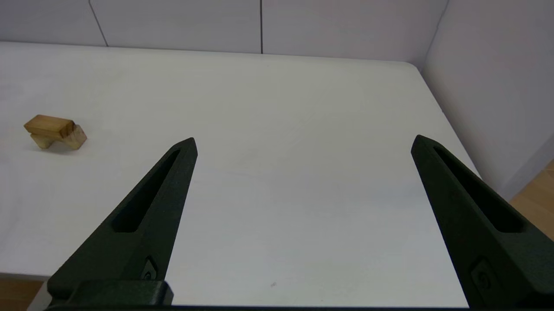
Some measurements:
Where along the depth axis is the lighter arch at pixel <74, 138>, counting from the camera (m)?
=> 0.433 m
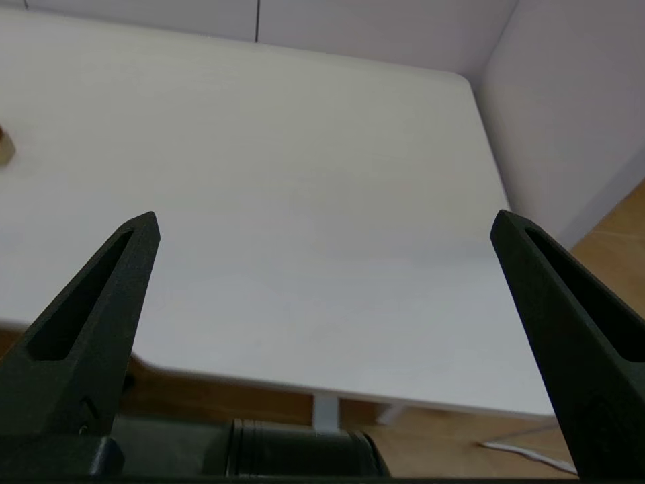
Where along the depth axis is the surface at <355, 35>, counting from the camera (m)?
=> 0.755 m
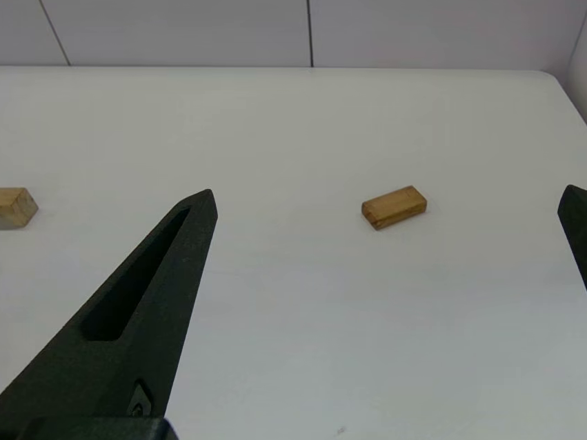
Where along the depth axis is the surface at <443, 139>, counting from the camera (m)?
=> 0.540 m
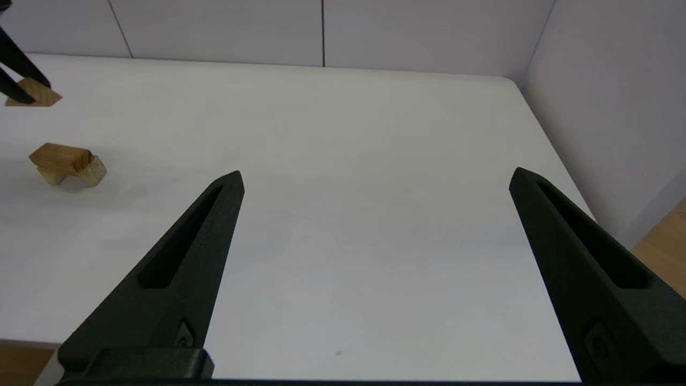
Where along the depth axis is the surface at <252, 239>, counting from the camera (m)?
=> 0.384 m
